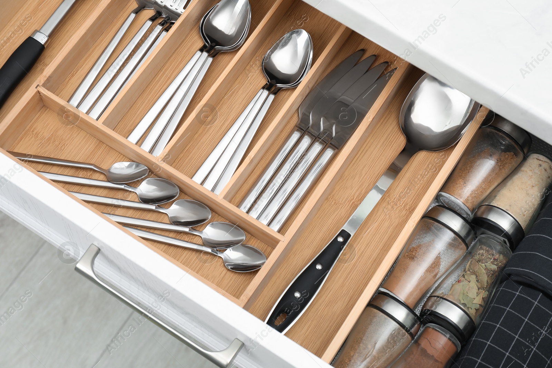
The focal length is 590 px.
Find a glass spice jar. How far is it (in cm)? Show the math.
Location: (468, 288)
Edges: (443, 325), (499, 239)
Span in pixels = sqrt((499 - 443)**2 + (325 - 239)**2) = 103 px
Actual span ~ 9.8 cm
Distance from the camera = focal length * actual span / span in pixels = 590 * 9.8 / 103 = 56.1 cm
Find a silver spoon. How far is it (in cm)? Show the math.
Location: (422, 132)
Edges: (274, 326), (455, 90)
Span in pixels = sqrt((455 - 274)**2 + (326 - 90)**2) = 297 px
Actual span ~ 30.0 cm
Distance from the camera = focal length * actual span / span in pixels = 590 * 30.0 / 297 = 59.6 cm
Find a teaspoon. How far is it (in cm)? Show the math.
Location: (207, 235)
Edges: (104, 214), (244, 238)
Span in pixels = sqrt((244 - 104)**2 + (238 - 214)**2) = 142 px
Actual span ~ 14.2 cm
Distance from the camera = focal length * actual span / span in pixels = 590 * 14.2 / 142 = 59.0 cm
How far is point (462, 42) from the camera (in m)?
0.47
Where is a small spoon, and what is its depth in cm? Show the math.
Location: (248, 123)
Edges: (206, 187), (307, 32)
Span in pixels = sqrt((307 - 206)**2 + (187 - 32)**2) = 185 px
Actual span ~ 19.7 cm
Distance from the camera = focal length * actual span / span in pixels = 590 * 19.7 / 185 = 62.8 cm
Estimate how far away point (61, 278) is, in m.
0.82
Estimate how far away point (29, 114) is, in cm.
60.0
